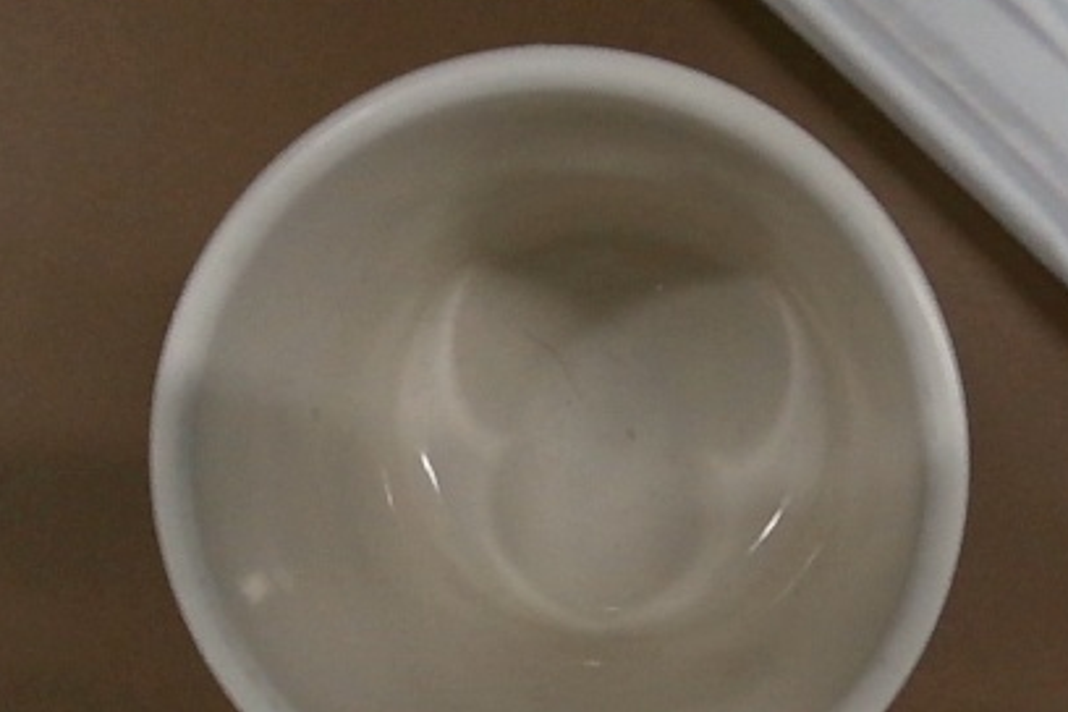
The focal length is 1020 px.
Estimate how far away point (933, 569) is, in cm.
12.4
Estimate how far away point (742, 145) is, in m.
0.127
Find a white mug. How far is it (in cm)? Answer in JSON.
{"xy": [558, 451], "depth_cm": 19.4}
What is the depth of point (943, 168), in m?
0.227
